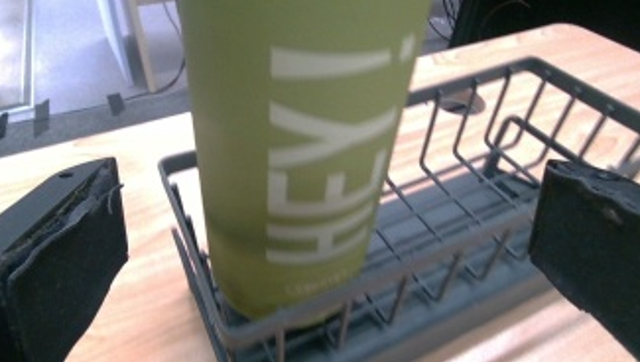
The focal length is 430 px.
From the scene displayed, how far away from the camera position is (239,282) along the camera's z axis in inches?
6.44

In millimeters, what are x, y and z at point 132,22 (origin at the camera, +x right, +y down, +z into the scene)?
(-629, -533, 1368)

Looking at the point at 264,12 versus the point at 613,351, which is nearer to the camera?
the point at 264,12

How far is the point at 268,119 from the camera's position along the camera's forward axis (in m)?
0.111

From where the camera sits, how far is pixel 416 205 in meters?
0.286

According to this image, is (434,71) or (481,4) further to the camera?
(481,4)

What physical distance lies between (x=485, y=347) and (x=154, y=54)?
69.66 inches

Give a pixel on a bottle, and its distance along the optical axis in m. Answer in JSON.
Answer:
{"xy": [310, 109], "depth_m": 0.109}

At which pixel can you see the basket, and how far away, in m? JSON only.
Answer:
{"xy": [499, 176], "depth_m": 0.309}

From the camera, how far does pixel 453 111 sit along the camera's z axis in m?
0.403

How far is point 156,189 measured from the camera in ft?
1.023

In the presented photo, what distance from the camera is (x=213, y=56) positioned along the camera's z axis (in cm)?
10.7

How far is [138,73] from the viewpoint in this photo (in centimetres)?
158.2

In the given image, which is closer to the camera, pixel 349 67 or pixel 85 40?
pixel 349 67

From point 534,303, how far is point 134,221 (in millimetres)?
260

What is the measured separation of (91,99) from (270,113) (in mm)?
1625

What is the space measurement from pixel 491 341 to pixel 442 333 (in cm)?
4.0

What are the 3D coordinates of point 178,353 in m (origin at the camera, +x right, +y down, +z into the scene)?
(-0.077, 0.093, 0.228)

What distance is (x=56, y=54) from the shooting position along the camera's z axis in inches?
67.30
